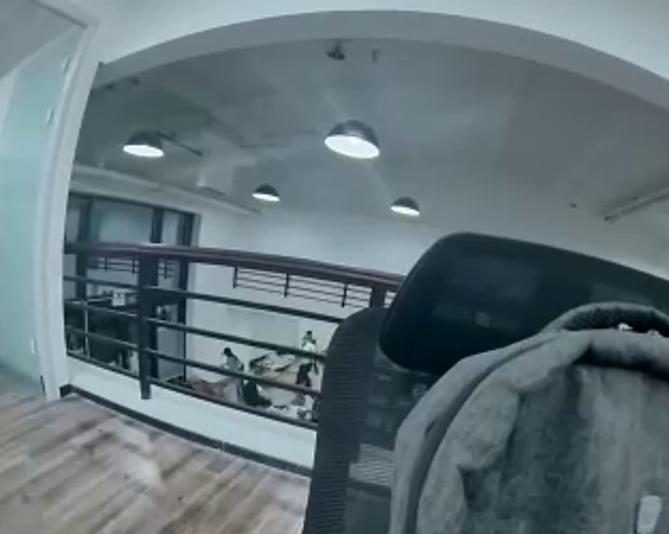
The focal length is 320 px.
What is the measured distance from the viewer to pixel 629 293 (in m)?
0.236

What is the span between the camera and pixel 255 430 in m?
1.598

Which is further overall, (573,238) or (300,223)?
(300,223)

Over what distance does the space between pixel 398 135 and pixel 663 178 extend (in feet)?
12.193

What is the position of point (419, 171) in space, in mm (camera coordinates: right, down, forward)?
(1437, -1744, 5813)

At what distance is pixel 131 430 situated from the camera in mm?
1610

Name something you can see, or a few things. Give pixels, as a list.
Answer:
- black railing [176, 310]
- backpack [625, 460]

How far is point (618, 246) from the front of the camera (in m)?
4.528

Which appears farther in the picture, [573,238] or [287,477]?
[573,238]

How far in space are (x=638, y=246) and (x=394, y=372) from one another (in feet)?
22.038

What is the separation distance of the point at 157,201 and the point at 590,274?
7467mm

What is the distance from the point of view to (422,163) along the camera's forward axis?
543.5 centimetres

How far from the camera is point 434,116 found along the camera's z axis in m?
4.228

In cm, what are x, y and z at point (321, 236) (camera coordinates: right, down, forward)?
(-26.7, -64.2, 705.7)

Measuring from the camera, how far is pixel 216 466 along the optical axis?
1375mm

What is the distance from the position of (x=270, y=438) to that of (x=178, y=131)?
16.911 ft

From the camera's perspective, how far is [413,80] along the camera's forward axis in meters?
3.722

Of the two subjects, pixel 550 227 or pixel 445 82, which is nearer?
pixel 445 82
